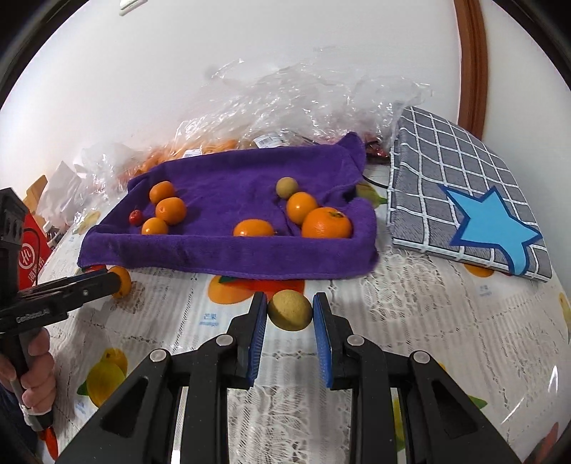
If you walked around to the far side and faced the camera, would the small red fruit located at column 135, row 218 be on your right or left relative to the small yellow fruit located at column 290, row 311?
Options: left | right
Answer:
right
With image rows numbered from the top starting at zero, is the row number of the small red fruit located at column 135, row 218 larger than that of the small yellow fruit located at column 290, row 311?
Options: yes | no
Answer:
no
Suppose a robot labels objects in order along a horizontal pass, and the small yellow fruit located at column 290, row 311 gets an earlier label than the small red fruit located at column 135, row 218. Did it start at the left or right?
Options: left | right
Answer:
right
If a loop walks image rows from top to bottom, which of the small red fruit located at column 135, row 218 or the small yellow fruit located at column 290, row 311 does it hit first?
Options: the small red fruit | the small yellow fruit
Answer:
the small red fruit
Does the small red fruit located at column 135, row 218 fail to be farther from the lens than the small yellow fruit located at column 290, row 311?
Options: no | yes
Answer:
no
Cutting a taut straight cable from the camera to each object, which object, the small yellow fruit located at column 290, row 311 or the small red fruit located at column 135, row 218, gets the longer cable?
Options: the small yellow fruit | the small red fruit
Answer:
the small red fruit
